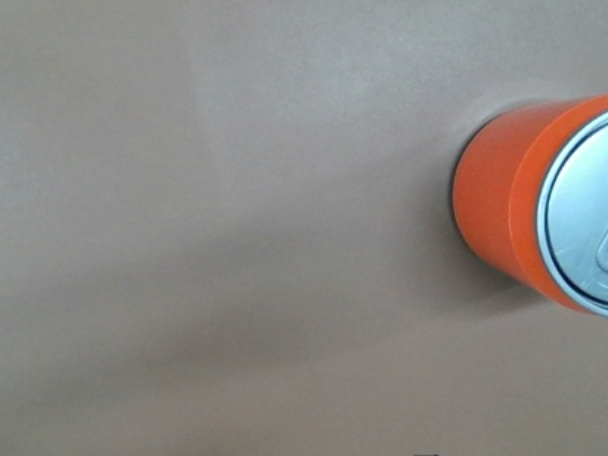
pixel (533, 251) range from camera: 443 millimeters
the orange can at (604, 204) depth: 424 millimeters
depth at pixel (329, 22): 598 millimeters
